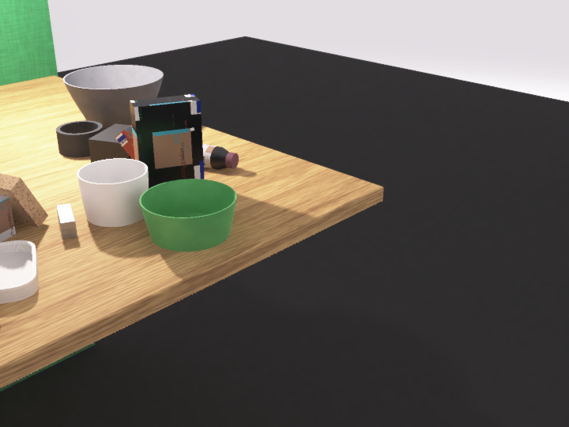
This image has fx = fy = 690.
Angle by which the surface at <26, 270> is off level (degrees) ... 0
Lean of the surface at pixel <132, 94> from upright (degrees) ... 19
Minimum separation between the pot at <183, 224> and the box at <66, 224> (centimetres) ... 10.5
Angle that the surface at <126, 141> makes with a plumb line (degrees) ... 0
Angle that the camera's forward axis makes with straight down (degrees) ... 65
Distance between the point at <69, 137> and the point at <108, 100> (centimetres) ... 12.5
